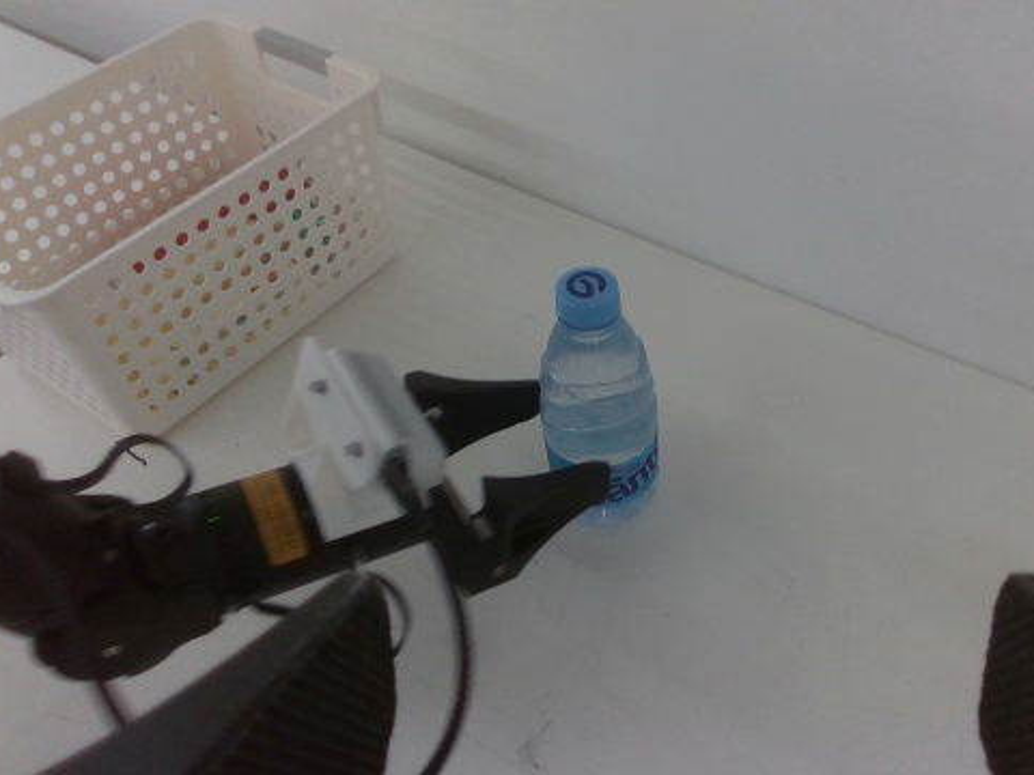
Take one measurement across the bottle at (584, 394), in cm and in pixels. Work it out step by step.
Real size ~ 6.0 cm
Edges: (544, 396), (656, 391)
Apparent size = sqrt((656 - 544)**2 + (396 - 391)**2) = 112 px
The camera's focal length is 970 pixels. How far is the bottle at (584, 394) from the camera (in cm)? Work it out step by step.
Distance = focal length * real size / apparent size = 970 * 6.0 / 112 = 52.0 cm
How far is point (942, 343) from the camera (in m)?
0.66
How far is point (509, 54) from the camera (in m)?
0.72
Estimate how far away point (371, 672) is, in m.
0.11
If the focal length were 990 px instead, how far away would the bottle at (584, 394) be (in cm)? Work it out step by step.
Distance = focal length * real size / apparent size = 990 * 6.0 / 112 = 53.0 cm
